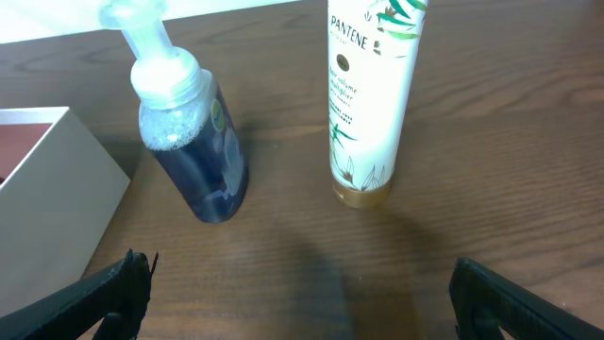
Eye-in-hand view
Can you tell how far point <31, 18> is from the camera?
54.4 cm.

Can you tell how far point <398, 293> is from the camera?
20.4 cm.

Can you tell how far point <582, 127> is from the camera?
27.8 cm.

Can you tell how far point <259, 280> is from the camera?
22.1 cm.

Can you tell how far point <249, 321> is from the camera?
20.4 cm.

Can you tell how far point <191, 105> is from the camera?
18.9 cm.

